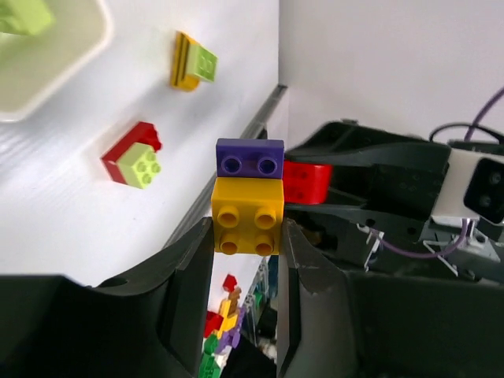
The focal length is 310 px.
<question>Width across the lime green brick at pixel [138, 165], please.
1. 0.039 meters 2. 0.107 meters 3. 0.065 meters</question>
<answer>1</answer>
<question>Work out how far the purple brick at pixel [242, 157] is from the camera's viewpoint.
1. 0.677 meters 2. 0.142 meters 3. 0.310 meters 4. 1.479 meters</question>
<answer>2</answer>
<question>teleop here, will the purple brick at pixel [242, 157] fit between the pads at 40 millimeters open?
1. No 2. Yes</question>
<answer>2</answer>
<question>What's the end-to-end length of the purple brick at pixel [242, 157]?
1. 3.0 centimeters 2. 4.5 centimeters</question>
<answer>1</answer>
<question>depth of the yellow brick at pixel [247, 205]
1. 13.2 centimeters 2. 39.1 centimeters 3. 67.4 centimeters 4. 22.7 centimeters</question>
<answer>1</answer>
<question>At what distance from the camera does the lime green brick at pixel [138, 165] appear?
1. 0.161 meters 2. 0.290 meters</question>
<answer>2</answer>
